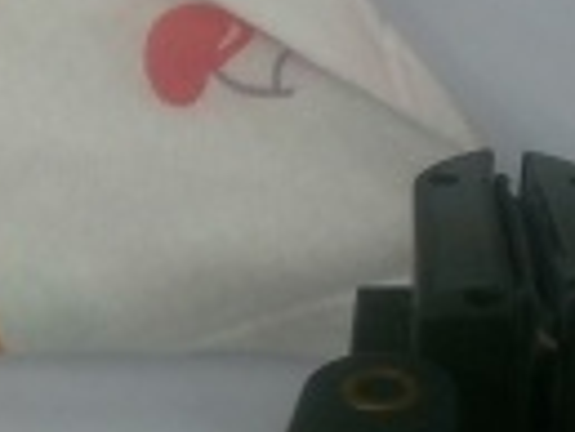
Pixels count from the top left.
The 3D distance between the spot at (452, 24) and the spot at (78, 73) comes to 6.3 centimeters.
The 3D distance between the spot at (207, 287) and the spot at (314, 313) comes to 1.5 centimeters.
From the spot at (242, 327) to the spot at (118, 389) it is 2.4 centimeters.
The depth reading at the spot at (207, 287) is 13.3 centimeters.
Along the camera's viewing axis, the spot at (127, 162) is 14.3 centimeters out.
